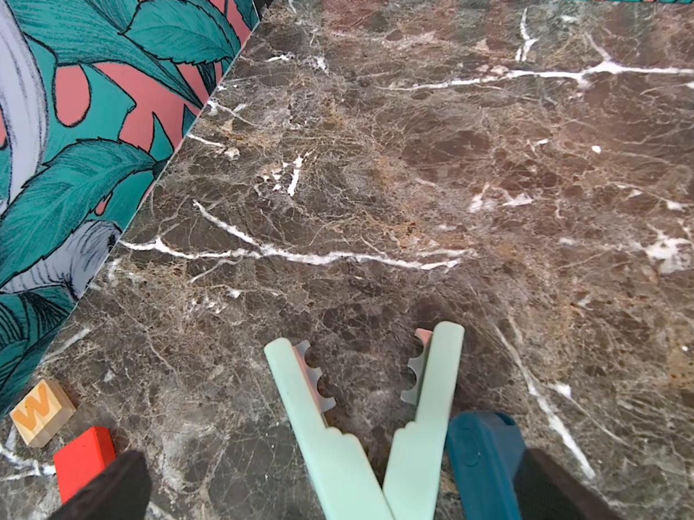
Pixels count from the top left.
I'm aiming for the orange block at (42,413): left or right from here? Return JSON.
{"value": "left"}
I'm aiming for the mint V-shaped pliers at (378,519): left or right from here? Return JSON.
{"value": "right"}
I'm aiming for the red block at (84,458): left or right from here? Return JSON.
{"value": "left"}
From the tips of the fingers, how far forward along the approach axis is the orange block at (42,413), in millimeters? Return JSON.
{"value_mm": 121}
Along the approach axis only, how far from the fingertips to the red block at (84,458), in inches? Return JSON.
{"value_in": 3.8}
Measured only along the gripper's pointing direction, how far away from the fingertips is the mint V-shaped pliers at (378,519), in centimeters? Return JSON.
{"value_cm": 4.7}
